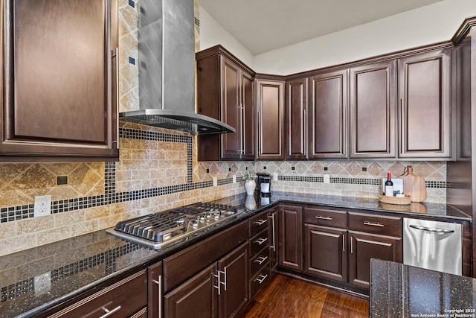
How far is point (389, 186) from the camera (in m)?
2.508
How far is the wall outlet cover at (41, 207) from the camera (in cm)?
126.6
